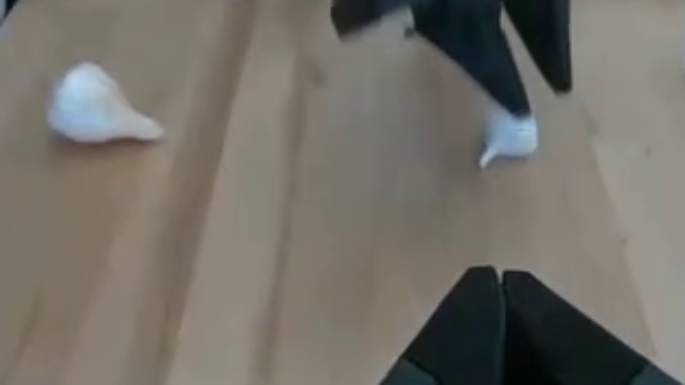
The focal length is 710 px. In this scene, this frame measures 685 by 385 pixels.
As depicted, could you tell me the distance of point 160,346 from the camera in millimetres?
353

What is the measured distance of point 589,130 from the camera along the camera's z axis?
458 millimetres

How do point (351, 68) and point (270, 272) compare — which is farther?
point (351, 68)

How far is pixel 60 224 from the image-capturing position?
1.349 feet

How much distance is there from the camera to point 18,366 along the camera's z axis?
349 mm

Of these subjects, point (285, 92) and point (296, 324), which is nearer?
point (296, 324)

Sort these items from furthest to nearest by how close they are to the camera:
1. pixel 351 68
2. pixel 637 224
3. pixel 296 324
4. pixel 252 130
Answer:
pixel 351 68, pixel 252 130, pixel 637 224, pixel 296 324

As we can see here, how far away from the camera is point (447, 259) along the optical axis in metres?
0.385

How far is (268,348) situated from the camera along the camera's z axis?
1.148 feet

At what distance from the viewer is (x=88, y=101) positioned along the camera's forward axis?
0.431 m

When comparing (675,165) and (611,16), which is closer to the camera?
(675,165)

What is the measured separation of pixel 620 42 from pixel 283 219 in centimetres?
30.8

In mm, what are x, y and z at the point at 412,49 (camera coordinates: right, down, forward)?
(53, -107, 526)

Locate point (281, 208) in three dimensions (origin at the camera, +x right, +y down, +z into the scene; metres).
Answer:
(-0.033, 0.009, 0.415)

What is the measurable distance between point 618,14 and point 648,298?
0.292 metres

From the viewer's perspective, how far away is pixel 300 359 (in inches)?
13.55

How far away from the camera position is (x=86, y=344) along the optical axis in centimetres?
35.6

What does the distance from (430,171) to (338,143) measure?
0.203 ft

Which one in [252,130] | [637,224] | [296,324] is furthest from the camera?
[252,130]

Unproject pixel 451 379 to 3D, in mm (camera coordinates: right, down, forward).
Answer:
(11, 18, 70)

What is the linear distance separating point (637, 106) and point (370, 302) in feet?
0.820

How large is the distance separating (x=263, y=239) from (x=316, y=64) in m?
0.166

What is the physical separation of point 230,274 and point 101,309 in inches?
2.49
